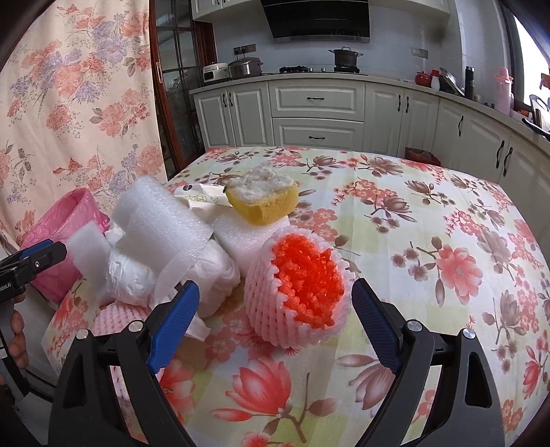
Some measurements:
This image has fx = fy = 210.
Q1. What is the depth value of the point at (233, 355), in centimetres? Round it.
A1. 15

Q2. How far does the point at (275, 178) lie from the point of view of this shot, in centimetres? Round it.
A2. 20

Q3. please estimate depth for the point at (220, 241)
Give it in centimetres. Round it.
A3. 20

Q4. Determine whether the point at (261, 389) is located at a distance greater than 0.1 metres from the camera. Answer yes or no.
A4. Yes.

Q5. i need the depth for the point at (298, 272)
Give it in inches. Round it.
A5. 5

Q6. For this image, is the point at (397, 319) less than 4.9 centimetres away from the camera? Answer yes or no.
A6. No.

